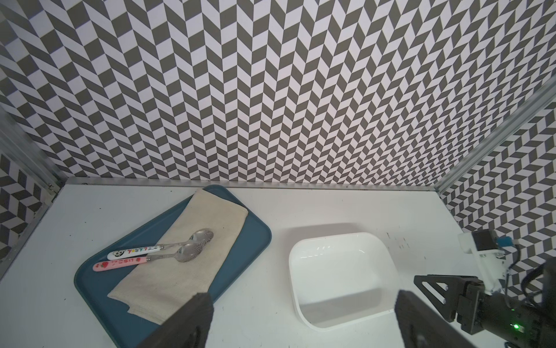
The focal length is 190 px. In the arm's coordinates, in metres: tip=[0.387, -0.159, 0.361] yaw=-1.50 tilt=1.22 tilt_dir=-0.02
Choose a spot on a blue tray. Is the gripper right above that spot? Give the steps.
Blue tray: pixel (252, 238)
Going straight down, the gripper lands at: (240, 346)
Gap right in the picture: about 0.001 m
Gap up in the picture: about 0.196 m
Picture right, in the arm's axes = (cos(yaw), sin(yaw)) = (cos(-1.50), sin(-1.50)) = (0.071, -0.997)
Picture up, in the arm's axes = (-sin(yaw), cos(yaw)) = (0.997, 0.071)
Move = gap right * picture right + gap up * picture up = 0.001 * (0.071, -0.997) + 0.196 * (0.997, 0.071) = (0.195, 0.013) m
New position = tip + move = (0.387, -0.159) + (0.195, 0.013) = (0.582, -0.146) m
Length of the move = sqrt(0.195^2 + 0.013^2) = 0.195 m
Lined up (within 0.02 m)? 0.195 >= 0.02, so no
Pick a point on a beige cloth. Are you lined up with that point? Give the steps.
Beige cloth: pixel (210, 217)
Going straight down, the gripper lands at: (240, 346)
Gap right in the picture: about -0.104 m
Gap up in the picture: about 0.220 m
Picture right, in the arm's axes = (cos(yaw), sin(yaw)) = (cos(-1.50), sin(-1.50)) = (0.071, -0.997)
Picture up, in the arm's axes = (-sin(yaw), cos(yaw)) = (0.997, 0.071)
Move = gap right * picture right + gap up * picture up = -0.104 * (0.071, -0.997) + 0.220 * (0.997, 0.071) = (0.212, 0.119) m
New position = tip + move = (0.387, -0.159) + (0.212, 0.119) = (0.599, -0.040) m
Length of the move = sqrt(0.212^2 + 0.119^2) = 0.243 m
Lined up (within 0.02 m)? 0.243 >= 0.02, so no
